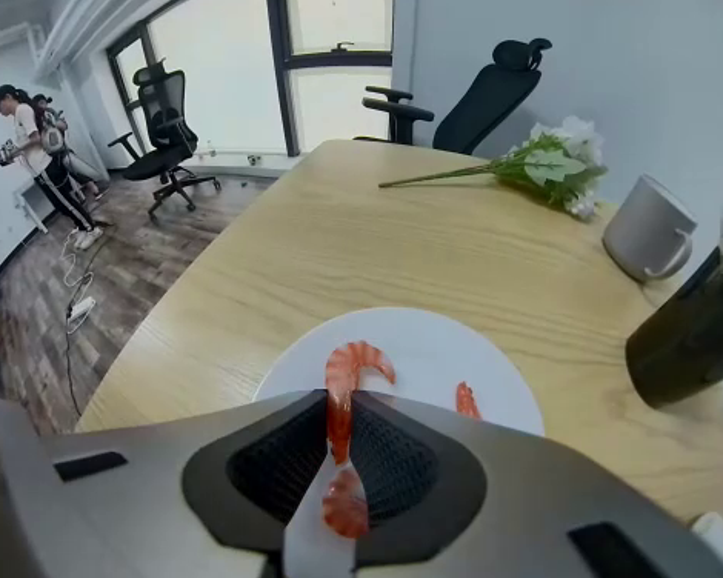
How far away does the shrimp at pixel (340, 449) sit from the point where this was shot? Answer in a sentence.

The distance between the lens and the shrimp at pixel (340, 449) is 99 mm.

depth check: the surface at (416, 223) beyond the surface at (219, 205)?

No.

Where along the depth axis is the surface at (322, 220), counting from the camera? Answer in a sentence.

The camera is separated from the surface at (322, 220) by 223 mm.

I need the actual distance from the surface at (219, 205) to the shrimp at pixel (340, 449), not the on-screen one. Answer in a sentence.

The straight-line distance between the surface at (219, 205) and the shrimp at pixel (340, 449) is 2083 mm.

What's the distance from my viewpoint to the surface at (254, 338)? Answer in a sentence.

From the viewpoint of this photo, the surface at (254, 338) is 143 mm away.

